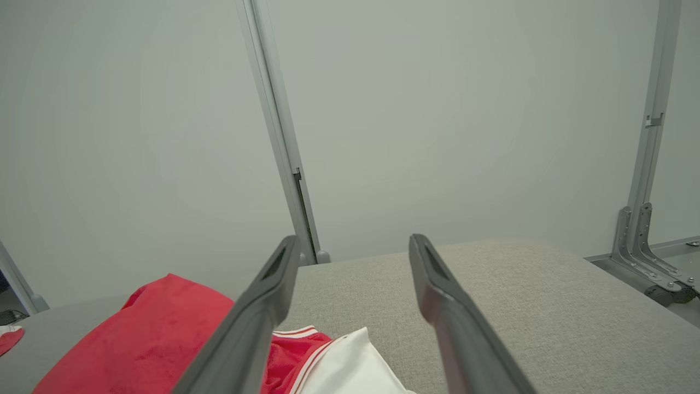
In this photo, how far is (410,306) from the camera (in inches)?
13.13

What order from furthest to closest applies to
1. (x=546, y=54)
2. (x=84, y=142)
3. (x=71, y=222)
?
(x=71, y=222) → (x=84, y=142) → (x=546, y=54)

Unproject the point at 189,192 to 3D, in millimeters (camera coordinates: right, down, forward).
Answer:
(-456, -78, 763)

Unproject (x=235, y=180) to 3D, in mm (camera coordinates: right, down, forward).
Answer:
(-318, -110, 751)

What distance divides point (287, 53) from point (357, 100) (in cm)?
20.1

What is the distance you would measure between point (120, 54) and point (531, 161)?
1.10 meters

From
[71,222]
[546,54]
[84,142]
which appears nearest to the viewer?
[546,54]

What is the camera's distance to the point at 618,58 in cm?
62.8

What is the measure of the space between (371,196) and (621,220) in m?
0.74

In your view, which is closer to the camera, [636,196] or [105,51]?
[105,51]

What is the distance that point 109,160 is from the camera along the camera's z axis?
0.73 metres

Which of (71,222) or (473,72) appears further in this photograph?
(71,222)

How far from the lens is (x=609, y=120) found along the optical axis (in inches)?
26.70

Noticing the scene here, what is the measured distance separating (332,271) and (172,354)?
255 millimetres

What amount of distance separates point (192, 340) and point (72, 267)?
95.3cm

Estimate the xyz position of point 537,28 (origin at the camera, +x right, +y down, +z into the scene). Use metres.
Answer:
(0.447, -0.456, 0.615)

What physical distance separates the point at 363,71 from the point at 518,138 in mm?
440

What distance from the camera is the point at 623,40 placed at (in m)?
0.61

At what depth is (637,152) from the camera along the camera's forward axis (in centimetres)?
70.4

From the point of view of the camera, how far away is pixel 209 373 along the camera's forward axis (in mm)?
56

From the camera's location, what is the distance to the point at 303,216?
797mm

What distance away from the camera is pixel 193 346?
256 millimetres

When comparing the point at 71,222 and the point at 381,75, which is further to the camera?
the point at 71,222
